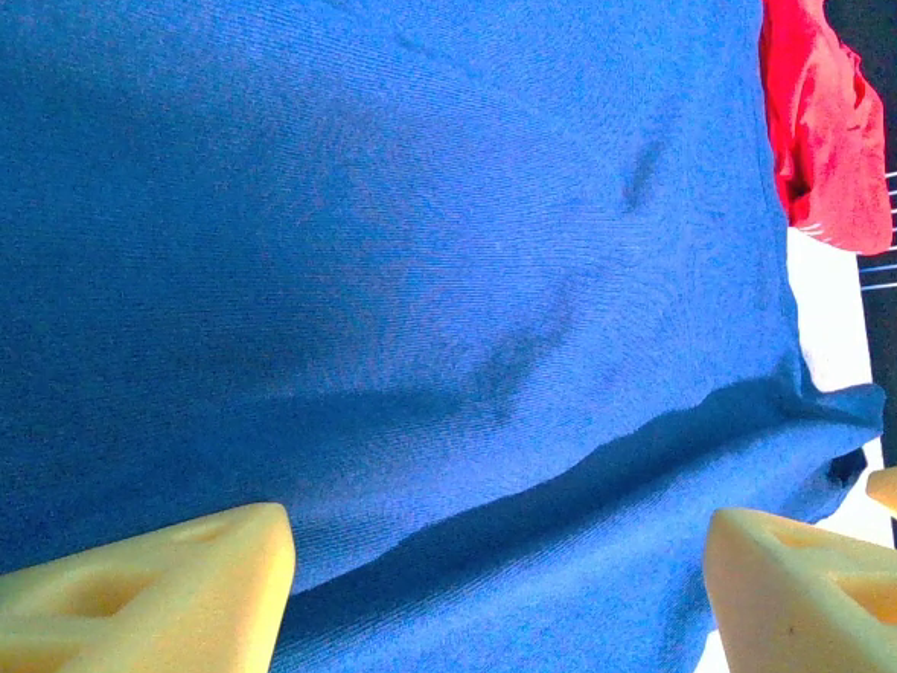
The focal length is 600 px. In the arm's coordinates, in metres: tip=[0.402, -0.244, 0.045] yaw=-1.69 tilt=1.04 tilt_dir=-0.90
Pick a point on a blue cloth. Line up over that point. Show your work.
Blue cloth: pixel (398, 248)
Going straight down, the gripper lands at: (362, 518)
Offset right in the picture ≈ 0.006 m
Offset up in the picture ≈ 0.056 m
Picture right, in the arm's axes = (cos(yaw), sin(yaw)) = (cos(-1.69), sin(-1.69)) = (-0.119, -0.993)
Picture up, in the arm's axes = (-sin(yaw), cos(yaw)) = (0.993, -0.119)
Move = offset right × picture right + offset up × picture up = 0.006 × (-0.119, -0.993) + 0.056 × (0.993, -0.119) = (0.055, -0.013) m
Goal = tip + move = (0.402, -0.244) + (0.055, -0.013) = (0.457, -0.257) m
Distance to move = √(0.055² + (-0.013)²) = 0.057 m
Lined up to begin with (within 0.02 m)? 0.057 ≥ 0.02, so no
